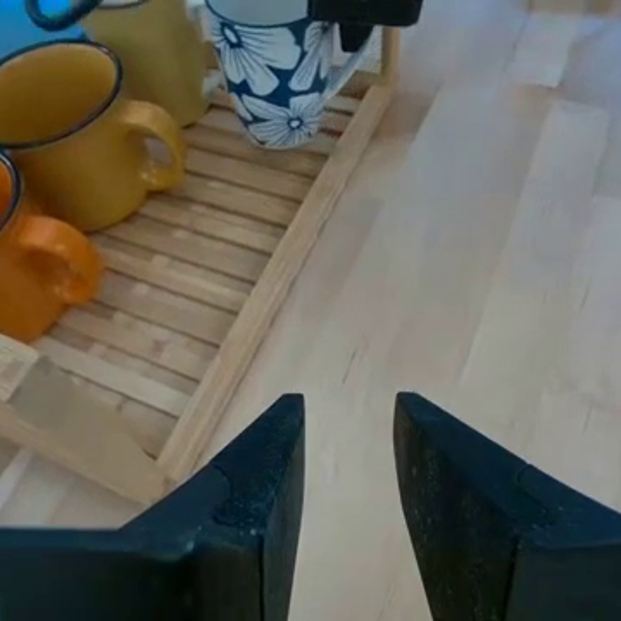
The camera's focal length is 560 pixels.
1. After the wrist spins the camera 180 degrees about its viewing axis, where does the amber-yellow mug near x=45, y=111 appear, right or left?
right
2. Suppose a haze effect is added that grows stronger toward the top of the picture; which of the amber-yellow mug or the handle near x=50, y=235 looks hazier?
the amber-yellow mug
3. Which of the gripper's sides, right or left, faces the amber-yellow mug from the wrist camera's view?
left
4. From the camera's view, which side of the gripper, left or right, is opposite the side the handle is on?
right
